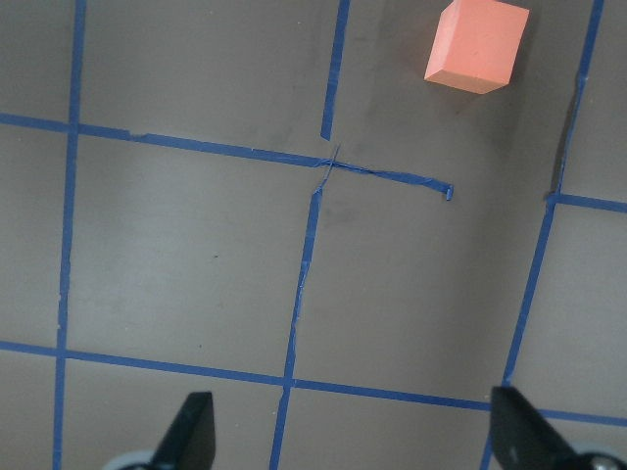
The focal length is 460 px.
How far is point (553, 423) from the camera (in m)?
0.513
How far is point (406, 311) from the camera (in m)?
0.483
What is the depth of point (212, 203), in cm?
45.8
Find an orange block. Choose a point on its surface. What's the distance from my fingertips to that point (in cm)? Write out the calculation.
Where the fingertips would meet: pixel (349, 400), depth ≈ 16.0 cm
Orange block: pixel (480, 31), depth ≈ 37.3 cm
Forward = object depth − fingertip depth = 37.3 − 16.0 = 21.3 cm
Right of the fingertips ≈ 12.4 cm
Down from the fingertips ≈ -22.6 cm
Total distance = √(forward² + right² + down²) = √(21.3² + 12.4² + (-22.6)²) = 33.4 cm
